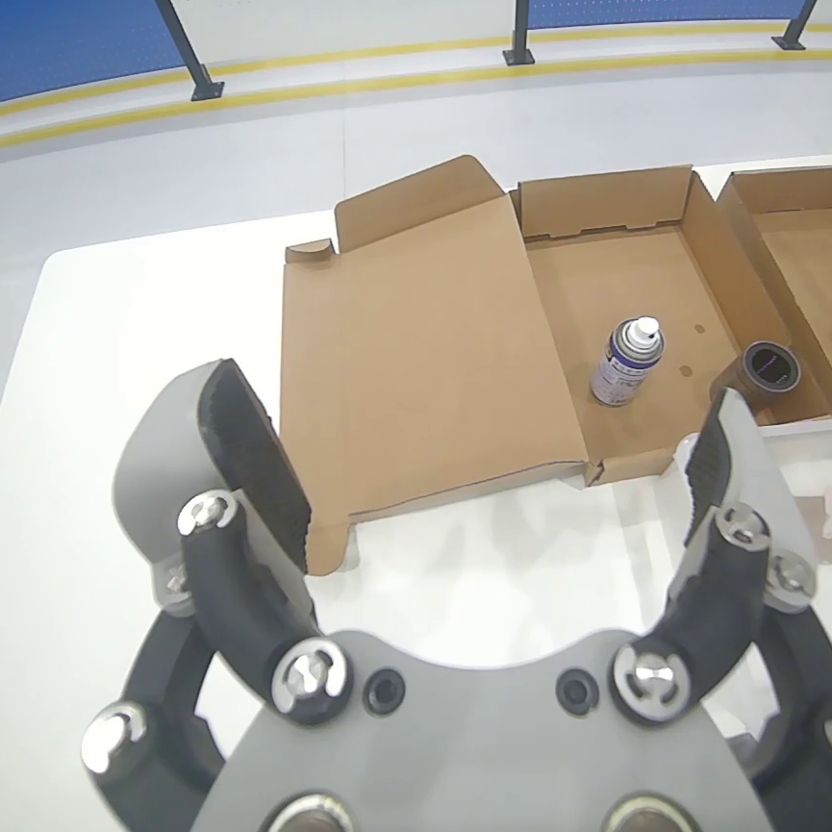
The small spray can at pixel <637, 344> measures 4.0 centimetres across.
